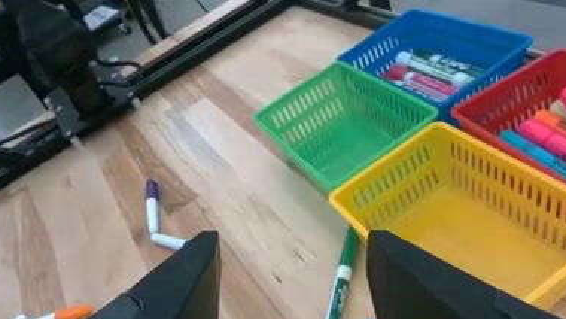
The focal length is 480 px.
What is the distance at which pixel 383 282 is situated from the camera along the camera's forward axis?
3.80 inches

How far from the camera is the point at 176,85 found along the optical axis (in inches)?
29.12

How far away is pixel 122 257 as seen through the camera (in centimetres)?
48.6

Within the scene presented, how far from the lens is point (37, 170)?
68.7cm

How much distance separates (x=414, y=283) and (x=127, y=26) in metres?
3.695

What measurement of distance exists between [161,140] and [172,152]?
0.133 ft

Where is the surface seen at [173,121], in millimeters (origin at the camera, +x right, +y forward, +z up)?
(-152, 659, 53)

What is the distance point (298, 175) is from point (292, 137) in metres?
0.045

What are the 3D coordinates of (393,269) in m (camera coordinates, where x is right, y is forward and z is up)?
(0.020, 0.091, -0.020)

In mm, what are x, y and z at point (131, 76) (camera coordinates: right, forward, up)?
(-246, 766, 134)

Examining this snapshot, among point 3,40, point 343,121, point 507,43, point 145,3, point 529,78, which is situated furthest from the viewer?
point 145,3

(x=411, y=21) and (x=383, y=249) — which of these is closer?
(x=383, y=249)

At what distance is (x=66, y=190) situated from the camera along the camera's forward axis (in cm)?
62.2

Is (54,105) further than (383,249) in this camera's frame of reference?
Yes

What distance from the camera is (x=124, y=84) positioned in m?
0.734

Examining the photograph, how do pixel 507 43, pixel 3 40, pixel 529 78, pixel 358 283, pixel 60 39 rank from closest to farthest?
pixel 358 283 < pixel 529 78 < pixel 507 43 < pixel 60 39 < pixel 3 40

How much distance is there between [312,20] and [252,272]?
1.503 ft

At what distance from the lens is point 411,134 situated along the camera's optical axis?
39.0 cm

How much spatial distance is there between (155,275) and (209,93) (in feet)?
2.027

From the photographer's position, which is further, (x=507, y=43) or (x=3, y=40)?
(x=3, y=40)

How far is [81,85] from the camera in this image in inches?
26.96

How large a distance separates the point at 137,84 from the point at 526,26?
1807 mm

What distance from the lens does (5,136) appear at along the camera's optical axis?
0.792 meters
